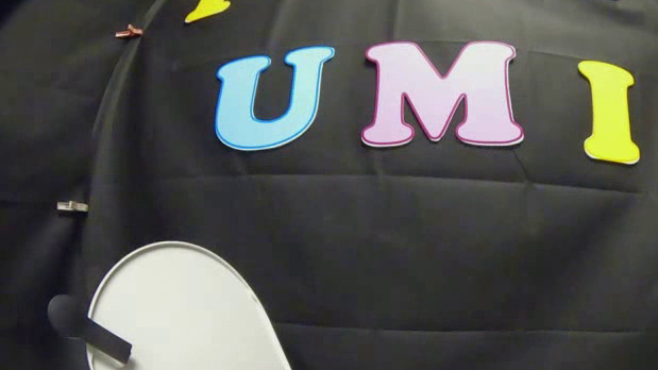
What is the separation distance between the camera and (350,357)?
0.72 m

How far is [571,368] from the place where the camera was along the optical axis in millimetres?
555

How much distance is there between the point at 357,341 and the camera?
28.27 inches

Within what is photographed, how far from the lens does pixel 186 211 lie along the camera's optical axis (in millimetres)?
889

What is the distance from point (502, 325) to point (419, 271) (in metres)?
0.24

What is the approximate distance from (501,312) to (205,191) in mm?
795

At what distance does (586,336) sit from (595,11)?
1.05 metres

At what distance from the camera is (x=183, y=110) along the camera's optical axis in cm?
96.0

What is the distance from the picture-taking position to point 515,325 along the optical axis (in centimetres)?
62.3

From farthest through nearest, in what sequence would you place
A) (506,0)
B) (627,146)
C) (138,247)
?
(138,247)
(506,0)
(627,146)

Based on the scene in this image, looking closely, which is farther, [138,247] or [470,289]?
[138,247]

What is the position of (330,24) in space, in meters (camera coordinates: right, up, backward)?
(-0.033, 0.512, -0.886)

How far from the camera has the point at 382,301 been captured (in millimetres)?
721

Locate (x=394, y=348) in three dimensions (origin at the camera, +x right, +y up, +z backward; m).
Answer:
(0.132, -0.418, -0.692)

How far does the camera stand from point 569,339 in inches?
22.61

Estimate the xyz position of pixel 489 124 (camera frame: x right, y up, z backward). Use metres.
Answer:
(0.347, 0.167, -0.717)

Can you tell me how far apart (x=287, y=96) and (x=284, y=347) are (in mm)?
705

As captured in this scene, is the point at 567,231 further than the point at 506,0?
No

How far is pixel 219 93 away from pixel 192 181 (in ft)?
0.92

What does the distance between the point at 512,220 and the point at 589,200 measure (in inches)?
7.75

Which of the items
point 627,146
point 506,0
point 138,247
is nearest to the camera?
point 627,146

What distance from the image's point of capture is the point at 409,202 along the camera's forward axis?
0.74 metres

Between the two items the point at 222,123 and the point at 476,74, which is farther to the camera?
the point at 222,123
